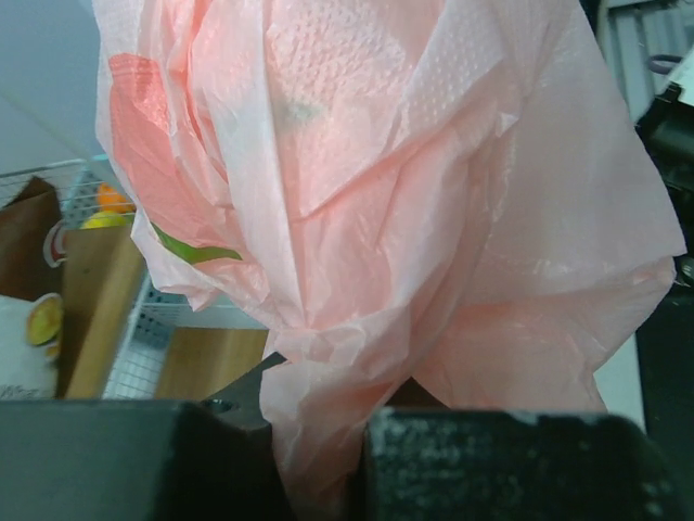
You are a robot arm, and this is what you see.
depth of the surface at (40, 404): 34 millimeters
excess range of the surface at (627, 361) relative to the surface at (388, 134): 351 millimeters
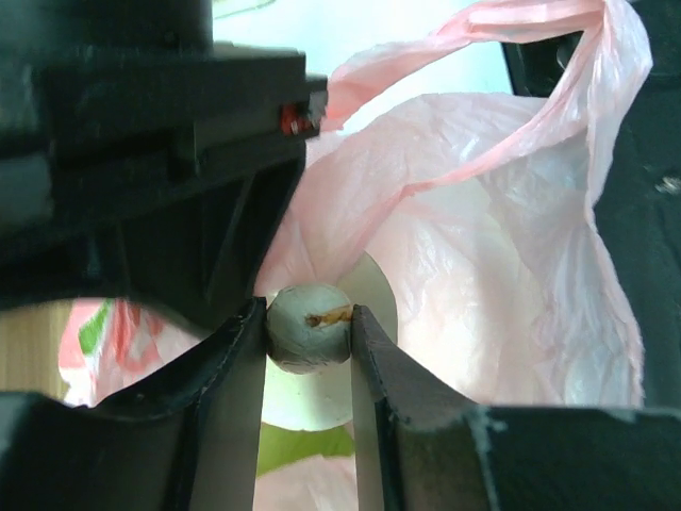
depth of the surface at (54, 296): 78 millimeters
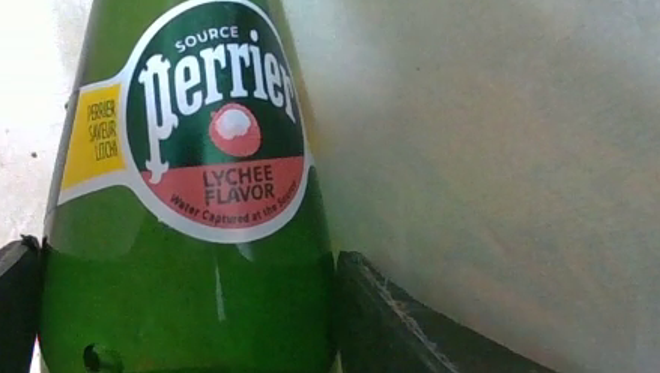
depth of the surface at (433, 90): 134 millimeters
